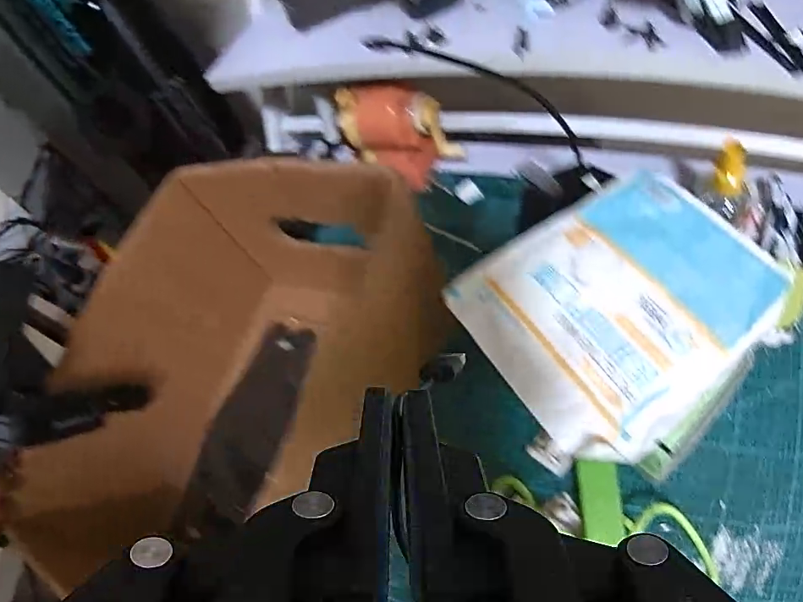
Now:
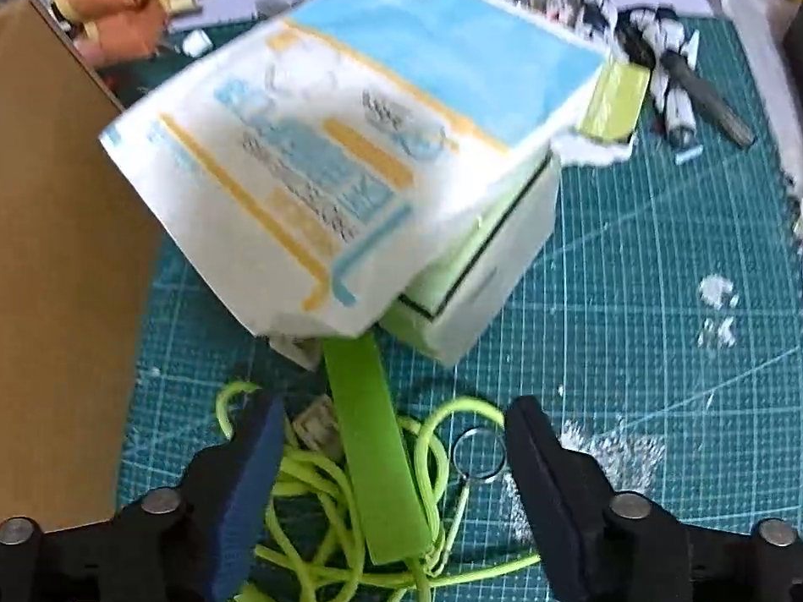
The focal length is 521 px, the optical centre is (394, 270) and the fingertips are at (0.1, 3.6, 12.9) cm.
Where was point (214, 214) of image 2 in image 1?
[535, 366]
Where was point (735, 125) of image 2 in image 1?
out of view
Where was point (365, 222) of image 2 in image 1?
[641, 391]
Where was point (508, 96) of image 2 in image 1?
[729, 308]
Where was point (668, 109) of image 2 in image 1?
out of view
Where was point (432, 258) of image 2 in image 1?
[679, 419]
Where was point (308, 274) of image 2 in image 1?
[604, 420]
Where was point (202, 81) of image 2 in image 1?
[520, 259]
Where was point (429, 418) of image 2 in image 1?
[639, 518]
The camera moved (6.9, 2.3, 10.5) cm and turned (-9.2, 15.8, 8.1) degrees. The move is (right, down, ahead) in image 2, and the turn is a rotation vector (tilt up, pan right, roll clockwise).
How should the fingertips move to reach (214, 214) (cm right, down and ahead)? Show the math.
Same point in image 1: (535, 366)
Lens distortion: too large to triangulate
Estimated depth ≈ 17.2 cm
Right of the camera ≈ -6.2 cm
Down from the camera ≈ -1.9 cm
Offset = (right, down, depth) - fingertips = (-6.2, -1.9, 17.2) - (0.1, 3.6, 12.9) = (-6.3, -5.5, 4.3) cm
Would closing now pinch that exact spot? no
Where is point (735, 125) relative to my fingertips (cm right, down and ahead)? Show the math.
Same point in image 1: out of view, so can't triangulate
Estimated depth ≈ 23.5 cm
Right of the camera ≈ 18.9 cm
Down from the camera ≈ -8.0 cm
Offset = (right, down, depth) - fingertips = (18.9, -8.0, 23.5) - (0.1, 3.6, 12.9) = (18.8, -11.6, 10.6) cm
Would closing now pinch that exact spot? no
